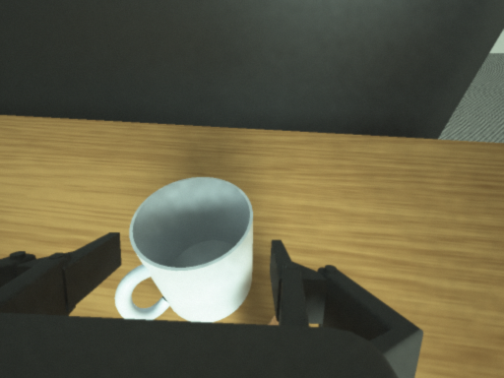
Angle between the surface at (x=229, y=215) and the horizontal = 89 degrees
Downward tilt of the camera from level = 43 degrees
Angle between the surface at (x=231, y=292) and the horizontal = 89 degrees
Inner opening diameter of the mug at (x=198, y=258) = 8.6 cm
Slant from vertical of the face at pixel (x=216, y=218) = 1 degree
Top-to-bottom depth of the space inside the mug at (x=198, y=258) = 9.2 cm
